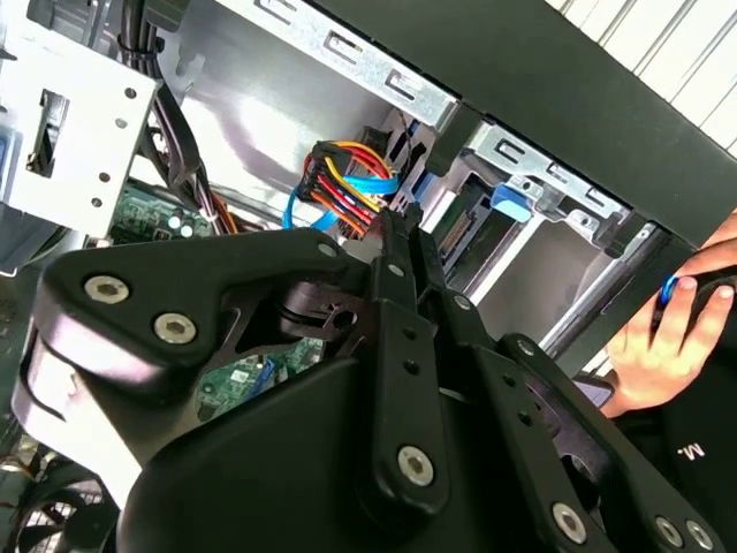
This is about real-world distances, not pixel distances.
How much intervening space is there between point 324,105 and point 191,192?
111 millimetres

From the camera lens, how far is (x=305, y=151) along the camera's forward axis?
323mm

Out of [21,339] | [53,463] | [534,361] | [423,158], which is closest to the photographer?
[534,361]

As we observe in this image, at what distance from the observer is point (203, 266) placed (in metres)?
0.089

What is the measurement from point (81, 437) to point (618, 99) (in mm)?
179

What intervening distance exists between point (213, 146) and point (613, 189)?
0.813 ft

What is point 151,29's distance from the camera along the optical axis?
0.153m

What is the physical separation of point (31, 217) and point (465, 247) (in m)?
0.186

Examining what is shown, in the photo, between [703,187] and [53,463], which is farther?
[53,463]

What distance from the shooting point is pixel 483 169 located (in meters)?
0.190

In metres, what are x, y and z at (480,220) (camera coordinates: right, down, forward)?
(0.049, -0.022, 0.196)

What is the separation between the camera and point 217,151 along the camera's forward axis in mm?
313

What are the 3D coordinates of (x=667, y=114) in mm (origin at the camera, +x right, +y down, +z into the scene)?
(107, -57, 161)

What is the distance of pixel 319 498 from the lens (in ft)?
0.209

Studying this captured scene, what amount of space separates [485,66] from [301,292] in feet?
0.306

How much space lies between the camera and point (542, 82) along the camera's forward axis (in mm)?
149

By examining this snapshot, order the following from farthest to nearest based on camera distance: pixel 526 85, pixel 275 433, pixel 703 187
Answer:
pixel 703 187 > pixel 526 85 > pixel 275 433

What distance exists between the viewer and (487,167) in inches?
7.42

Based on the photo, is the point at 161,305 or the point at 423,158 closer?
the point at 161,305

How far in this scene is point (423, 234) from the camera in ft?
0.544

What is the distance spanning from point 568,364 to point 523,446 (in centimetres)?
16.0

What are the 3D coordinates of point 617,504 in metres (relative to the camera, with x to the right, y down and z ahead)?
(0.049, 0.045, 0.088)

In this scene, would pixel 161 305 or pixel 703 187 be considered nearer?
pixel 161 305
